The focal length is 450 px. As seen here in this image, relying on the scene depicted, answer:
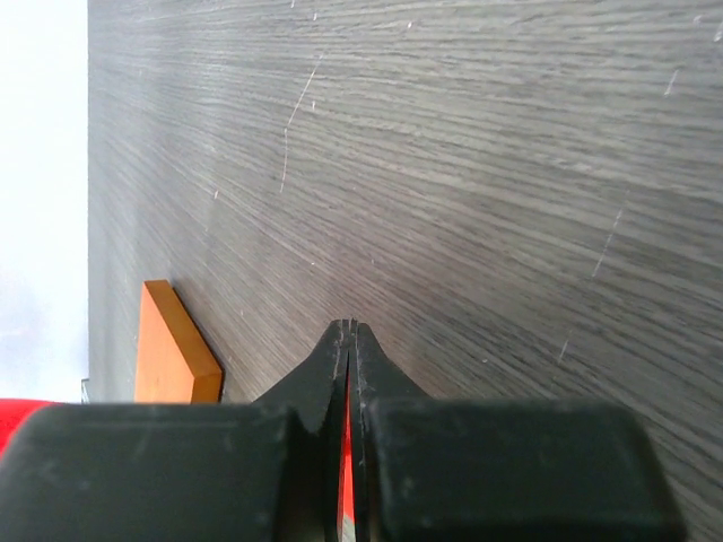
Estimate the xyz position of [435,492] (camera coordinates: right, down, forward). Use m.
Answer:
(0.005, 0.015, 0.030)

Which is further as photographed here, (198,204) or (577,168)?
(198,204)

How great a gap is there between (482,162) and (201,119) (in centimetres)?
21.8

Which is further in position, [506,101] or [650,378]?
[506,101]

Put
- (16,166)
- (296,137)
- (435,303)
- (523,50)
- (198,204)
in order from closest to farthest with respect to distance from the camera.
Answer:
(523,50), (435,303), (296,137), (198,204), (16,166)

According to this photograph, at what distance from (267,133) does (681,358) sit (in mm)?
189

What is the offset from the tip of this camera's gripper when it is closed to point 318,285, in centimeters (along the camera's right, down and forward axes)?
(-1.4, -1.4, 4.2)

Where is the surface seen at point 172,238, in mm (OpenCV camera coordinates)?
(-142, -29, 343)

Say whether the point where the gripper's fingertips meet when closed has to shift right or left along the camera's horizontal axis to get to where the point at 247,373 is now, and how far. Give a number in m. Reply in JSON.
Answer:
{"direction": "left", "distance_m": 0.059}

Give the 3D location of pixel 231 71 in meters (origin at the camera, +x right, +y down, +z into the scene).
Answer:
(-0.069, -0.113, 0.244)

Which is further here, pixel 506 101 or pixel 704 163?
pixel 506 101

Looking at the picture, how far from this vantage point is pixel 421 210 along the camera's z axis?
142 millimetres

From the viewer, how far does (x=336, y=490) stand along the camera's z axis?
3.03 inches

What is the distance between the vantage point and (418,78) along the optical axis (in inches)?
5.50

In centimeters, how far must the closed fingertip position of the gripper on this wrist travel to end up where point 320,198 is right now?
6.3

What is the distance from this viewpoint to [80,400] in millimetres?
831

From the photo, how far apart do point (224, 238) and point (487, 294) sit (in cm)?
18.5

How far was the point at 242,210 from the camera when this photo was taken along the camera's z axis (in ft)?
0.800

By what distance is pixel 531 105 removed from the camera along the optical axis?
0.365 feet

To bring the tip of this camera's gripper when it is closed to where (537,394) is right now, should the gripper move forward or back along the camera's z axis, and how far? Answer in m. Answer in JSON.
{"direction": "back", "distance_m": 0.035}

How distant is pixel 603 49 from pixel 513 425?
99 mm

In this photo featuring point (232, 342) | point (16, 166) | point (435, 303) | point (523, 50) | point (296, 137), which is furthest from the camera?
point (16, 166)

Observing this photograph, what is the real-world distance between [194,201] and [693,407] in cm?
28.6

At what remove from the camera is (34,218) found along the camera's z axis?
2.171 feet

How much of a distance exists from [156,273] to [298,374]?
1.086 ft

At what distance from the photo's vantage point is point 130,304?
1.537 feet

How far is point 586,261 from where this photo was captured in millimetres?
103
